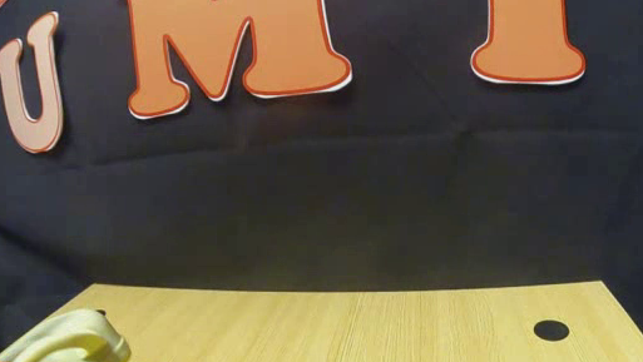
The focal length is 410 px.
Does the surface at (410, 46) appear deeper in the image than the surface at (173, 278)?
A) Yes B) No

B

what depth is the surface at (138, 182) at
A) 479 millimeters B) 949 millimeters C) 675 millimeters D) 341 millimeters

C

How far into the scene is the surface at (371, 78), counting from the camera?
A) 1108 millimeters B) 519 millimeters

B

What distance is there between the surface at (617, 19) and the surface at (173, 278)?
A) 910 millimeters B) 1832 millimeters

A

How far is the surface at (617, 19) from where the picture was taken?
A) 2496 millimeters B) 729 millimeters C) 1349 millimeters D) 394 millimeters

D

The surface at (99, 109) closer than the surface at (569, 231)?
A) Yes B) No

B

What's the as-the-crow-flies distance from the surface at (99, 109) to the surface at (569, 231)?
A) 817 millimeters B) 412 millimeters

A

